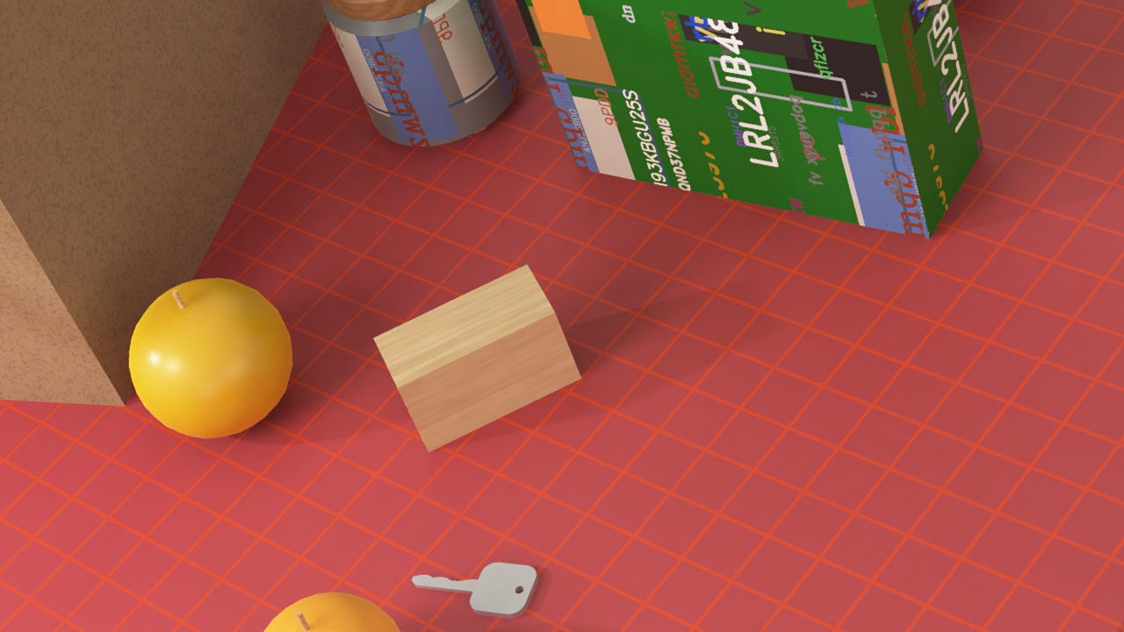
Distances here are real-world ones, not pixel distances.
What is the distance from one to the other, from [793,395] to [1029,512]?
12.6 cm

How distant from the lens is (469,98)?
1.217 metres

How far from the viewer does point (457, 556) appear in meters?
1.045

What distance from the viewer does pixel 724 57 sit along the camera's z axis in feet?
3.532

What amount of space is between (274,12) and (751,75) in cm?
32.2

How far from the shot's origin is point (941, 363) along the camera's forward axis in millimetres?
1045

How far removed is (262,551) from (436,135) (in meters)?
0.256

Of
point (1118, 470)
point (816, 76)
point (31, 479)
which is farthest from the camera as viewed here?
point (31, 479)

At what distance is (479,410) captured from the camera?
1.088 m

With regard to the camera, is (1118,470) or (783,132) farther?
(783,132)

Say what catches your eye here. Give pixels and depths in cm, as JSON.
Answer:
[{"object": "key", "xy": [491, 589], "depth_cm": 102.3}]

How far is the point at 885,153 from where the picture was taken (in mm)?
1069

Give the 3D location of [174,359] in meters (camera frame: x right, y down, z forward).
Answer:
(-0.174, 0.020, 1.089)

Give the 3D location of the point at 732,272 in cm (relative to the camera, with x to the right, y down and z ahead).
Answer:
(7.9, -2.0, 111.8)

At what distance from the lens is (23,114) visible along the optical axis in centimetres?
108.7

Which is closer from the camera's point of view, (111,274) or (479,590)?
(479,590)

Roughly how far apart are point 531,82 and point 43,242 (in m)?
0.282

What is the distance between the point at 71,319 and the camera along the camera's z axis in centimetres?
112.8
